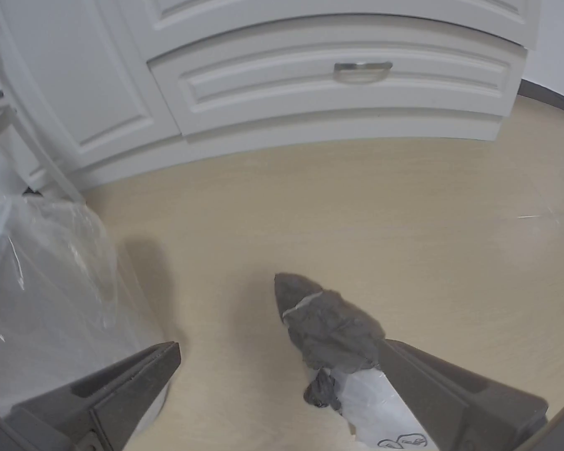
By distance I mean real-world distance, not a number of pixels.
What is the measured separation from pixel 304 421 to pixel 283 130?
1.666ft

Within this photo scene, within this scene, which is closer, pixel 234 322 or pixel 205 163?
pixel 234 322

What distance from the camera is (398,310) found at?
232mm

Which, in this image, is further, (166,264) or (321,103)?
(321,103)

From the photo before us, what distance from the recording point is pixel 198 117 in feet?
1.389

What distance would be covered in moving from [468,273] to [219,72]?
1.734ft

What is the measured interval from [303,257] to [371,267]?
0.310 ft

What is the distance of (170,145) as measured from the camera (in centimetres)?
48.9

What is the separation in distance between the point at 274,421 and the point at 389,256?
249mm

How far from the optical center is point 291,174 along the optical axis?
1.393 ft

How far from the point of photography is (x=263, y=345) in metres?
0.233

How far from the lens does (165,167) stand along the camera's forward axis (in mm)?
544

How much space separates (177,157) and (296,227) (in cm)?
39.3

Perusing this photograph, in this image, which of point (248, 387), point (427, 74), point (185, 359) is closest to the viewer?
point (248, 387)

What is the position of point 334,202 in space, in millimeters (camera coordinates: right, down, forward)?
(88, -38, 360)

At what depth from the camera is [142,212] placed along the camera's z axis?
0.438m

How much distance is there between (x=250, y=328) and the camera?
0.250 m

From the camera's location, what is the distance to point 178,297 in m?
0.293

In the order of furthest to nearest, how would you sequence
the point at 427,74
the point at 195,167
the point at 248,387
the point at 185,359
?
1. the point at 195,167
2. the point at 427,74
3. the point at 185,359
4. the point at 248,387

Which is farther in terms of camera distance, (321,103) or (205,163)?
(205,163)

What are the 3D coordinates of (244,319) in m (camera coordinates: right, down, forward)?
(-0.048, 0.120, 0.258)

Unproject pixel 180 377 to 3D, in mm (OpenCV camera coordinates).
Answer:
(-128, 190, 218)

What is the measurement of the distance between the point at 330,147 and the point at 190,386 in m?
0.500
